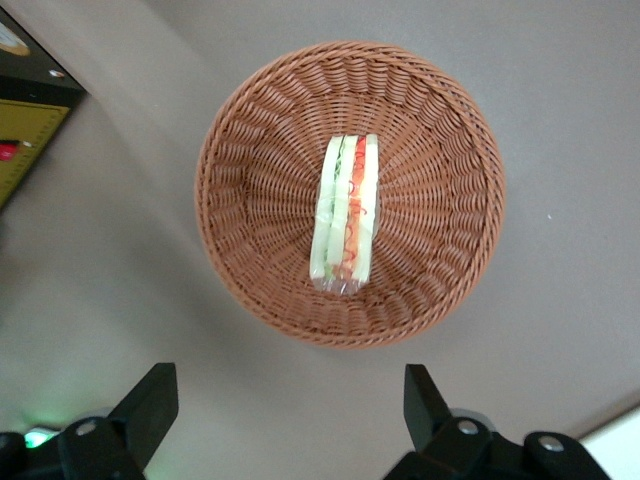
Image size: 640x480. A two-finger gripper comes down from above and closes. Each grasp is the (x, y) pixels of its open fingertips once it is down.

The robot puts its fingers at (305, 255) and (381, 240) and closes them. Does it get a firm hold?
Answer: Yes

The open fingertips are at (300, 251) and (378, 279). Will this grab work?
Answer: Yes

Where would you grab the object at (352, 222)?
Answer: [[304, 211], [390, 211]]

